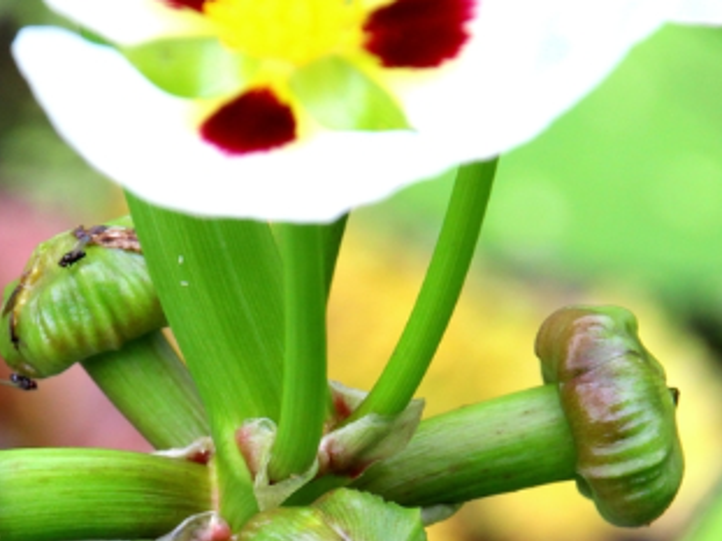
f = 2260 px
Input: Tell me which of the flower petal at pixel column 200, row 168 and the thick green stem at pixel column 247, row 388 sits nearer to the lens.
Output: flower petal
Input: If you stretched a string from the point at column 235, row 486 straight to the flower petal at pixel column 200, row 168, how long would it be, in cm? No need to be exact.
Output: 3
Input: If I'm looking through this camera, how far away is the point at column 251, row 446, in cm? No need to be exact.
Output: 16
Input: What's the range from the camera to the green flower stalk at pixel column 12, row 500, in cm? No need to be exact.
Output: 16
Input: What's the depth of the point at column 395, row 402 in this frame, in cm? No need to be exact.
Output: 15
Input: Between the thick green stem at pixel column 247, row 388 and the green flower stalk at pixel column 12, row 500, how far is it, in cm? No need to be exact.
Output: 2
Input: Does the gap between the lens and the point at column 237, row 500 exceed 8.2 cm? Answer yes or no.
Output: yes
